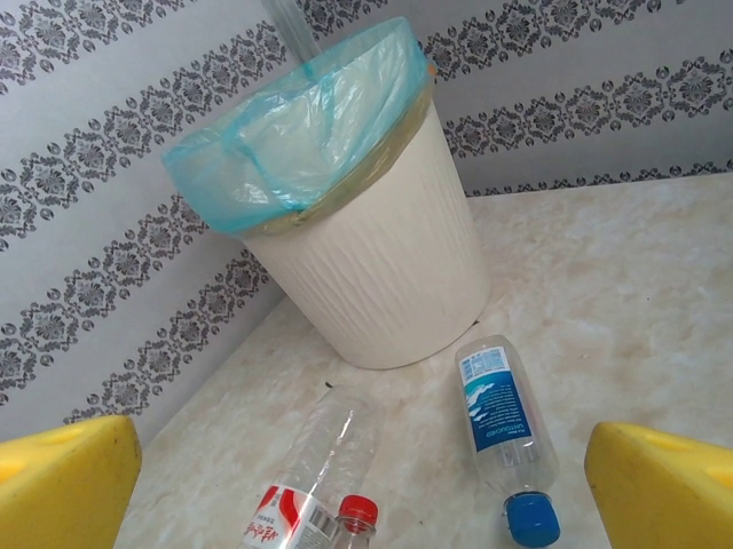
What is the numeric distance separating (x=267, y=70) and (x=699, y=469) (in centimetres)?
80.8

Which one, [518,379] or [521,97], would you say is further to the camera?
[521,97]

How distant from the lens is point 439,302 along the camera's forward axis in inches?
18.00

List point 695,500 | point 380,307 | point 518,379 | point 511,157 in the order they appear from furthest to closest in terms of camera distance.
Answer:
1. point 511,157
2. point 380,307
3. point 518,379
4. point 695,500

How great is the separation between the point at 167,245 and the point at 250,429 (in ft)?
0.958

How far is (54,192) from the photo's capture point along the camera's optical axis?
0.549m

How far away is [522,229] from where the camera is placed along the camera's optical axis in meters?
0.593

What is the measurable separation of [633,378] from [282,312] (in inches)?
19.90

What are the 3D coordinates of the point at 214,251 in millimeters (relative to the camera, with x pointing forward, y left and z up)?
(699, 224, 42)

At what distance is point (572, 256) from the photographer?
0.507 m

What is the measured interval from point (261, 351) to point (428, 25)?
1.751 feet

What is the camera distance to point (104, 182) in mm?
588

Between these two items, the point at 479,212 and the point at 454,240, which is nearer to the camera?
the point at 454,240

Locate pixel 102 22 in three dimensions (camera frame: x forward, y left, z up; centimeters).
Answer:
(58.0, 33.4, 33.4)

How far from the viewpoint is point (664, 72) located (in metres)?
0.525

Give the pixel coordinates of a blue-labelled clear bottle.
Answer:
(504, 423)

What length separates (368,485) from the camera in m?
0.404

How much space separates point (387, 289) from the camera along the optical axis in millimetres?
430
